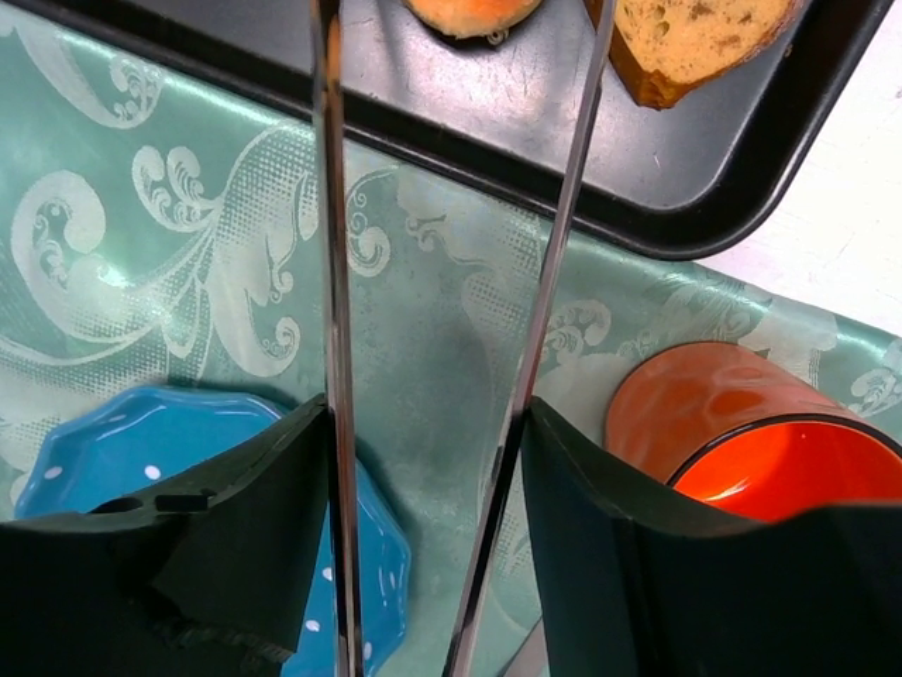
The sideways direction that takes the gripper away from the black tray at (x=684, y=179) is left.
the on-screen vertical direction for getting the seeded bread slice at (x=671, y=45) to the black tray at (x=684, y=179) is down
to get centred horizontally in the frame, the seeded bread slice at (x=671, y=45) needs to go left.
